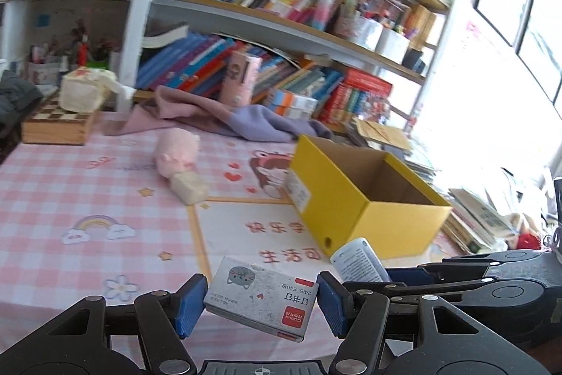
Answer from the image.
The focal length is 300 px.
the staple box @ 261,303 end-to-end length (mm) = 50
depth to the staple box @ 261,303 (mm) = 138
